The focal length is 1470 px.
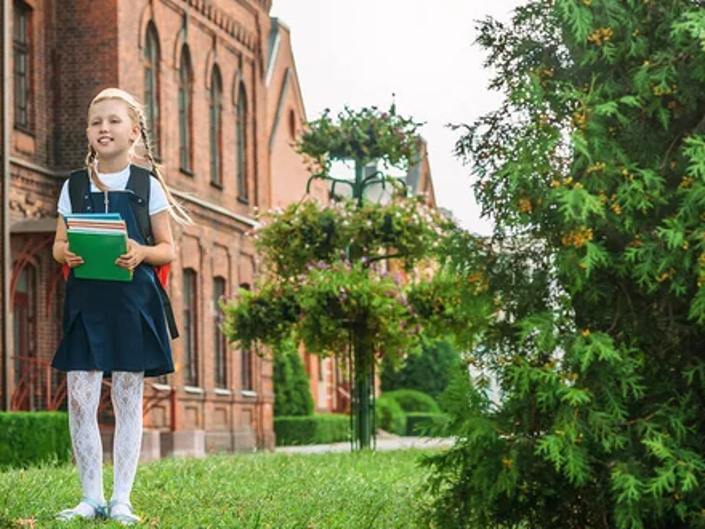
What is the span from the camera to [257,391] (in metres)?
35.1

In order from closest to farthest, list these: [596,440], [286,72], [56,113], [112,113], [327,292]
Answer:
[596,440], [112,113], [327,292], [56,113], [286,72]

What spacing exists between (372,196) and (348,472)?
9.40 metres

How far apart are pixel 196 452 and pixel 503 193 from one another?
69.9 ft

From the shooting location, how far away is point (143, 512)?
8033 mm

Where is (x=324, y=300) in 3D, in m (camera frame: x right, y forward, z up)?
(-0.39, 20.28, -0.50)

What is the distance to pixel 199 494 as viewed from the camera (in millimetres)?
9483

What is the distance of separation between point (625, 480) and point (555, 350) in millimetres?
527

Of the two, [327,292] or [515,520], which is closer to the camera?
[515,520]

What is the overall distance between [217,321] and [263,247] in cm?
1168

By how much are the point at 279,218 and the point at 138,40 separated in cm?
835

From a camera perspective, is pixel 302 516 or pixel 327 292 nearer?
pixel 302 516

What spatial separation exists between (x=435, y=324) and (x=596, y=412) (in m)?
15.9

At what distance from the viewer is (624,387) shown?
5030 mm

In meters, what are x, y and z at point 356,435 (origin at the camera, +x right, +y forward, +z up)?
(0.06, 21.94, -2.55)

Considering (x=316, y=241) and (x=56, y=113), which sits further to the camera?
(x=56, y=113)

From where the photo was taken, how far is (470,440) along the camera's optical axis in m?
5.37

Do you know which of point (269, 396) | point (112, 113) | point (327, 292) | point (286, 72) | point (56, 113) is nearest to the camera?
point (112, 113)

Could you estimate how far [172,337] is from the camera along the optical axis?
24.9ft

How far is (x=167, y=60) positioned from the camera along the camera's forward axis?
1186 inches

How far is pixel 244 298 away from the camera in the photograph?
2152 cm

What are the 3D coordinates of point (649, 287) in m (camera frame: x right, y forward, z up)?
(1.02, 5.06, -0.08)

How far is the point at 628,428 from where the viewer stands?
512cm
